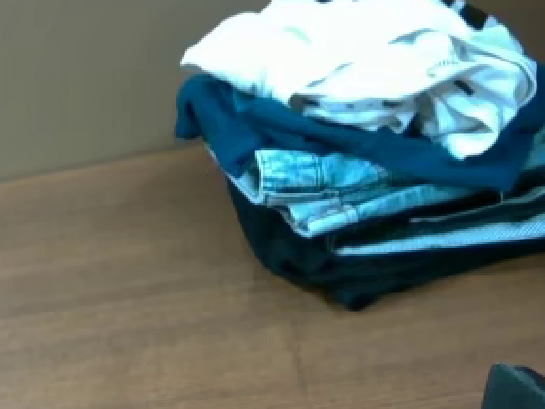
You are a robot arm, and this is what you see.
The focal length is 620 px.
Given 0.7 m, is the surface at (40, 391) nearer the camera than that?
Yes
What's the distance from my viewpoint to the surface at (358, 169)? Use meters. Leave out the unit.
0.420
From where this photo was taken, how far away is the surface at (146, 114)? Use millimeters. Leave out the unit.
605
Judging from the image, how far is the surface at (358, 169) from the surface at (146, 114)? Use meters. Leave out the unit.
0.269
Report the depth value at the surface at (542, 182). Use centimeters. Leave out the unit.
42.4
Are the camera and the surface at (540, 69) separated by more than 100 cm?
No
